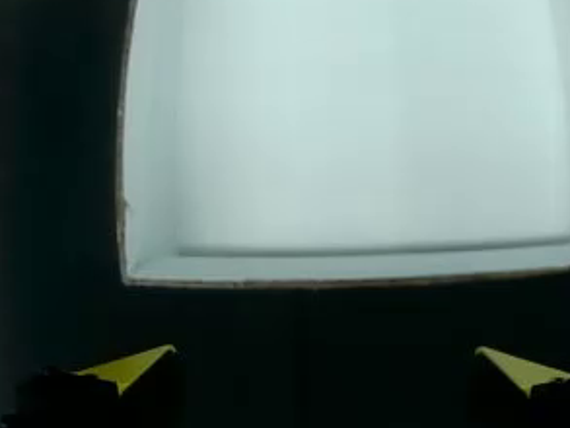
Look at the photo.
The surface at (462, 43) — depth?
Around 0.329m.
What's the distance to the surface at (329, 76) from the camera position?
Around 0.344m.
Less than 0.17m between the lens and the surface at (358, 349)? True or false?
False.
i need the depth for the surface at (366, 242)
Around 0.344m.
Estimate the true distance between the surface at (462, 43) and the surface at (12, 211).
Around 0.496m.
